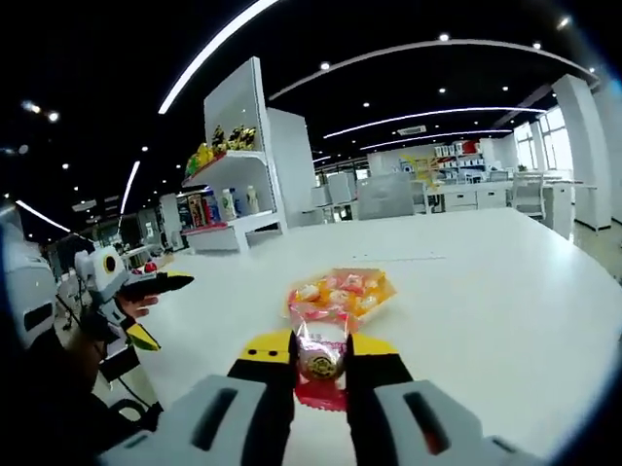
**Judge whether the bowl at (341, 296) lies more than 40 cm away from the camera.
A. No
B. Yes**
A. No

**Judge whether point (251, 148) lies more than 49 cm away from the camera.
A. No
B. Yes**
B. Yes

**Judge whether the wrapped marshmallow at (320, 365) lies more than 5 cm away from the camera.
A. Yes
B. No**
A. Yes

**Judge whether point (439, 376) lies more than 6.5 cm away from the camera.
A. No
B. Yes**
B. Yes

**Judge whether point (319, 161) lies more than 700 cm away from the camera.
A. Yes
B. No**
B. No

